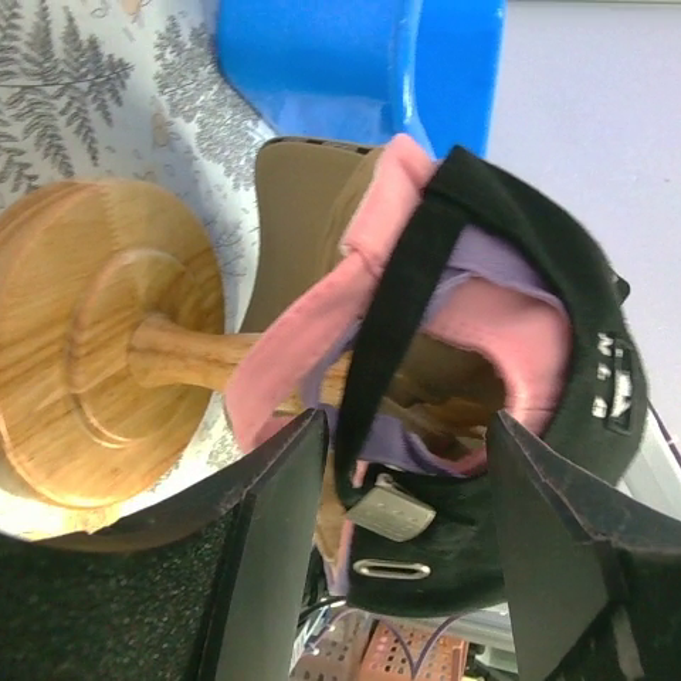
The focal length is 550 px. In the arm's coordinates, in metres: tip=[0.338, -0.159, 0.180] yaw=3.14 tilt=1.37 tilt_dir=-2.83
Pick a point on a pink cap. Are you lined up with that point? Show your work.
Pink cap: at (315, 341)
Going straight down, the gripper lands: left of the picture
Offset right in the picture ~ 0.021 m
Offset up in the picture ~ 0.007 m
Picture right, in the arm's axes = (cos(yaw), sin(yaw)) = (cos(3.14), sin(3.14)) = (-1.000, 0.002)
Picture up, in the arm's axes = (-sin(yaw), cos(yaw)) = (-0.002, -1.000)
Move = offset right * picture right + offset up * picture up = 0.021 * (-1.000, 0.002) + 0.007 * (-0.002, -1.000) = (-0.021, -0.007) m
Goal = tip + move = (0.338, -0.159) + (-0.021, -0.007) = (0.317, -0.166) m
Length of the move = sqrt((-0.021)**2 + (-0.007)**2) = 0.022 m
Lined up (within 0.02 m)? 0.022 >= 0.02, so no
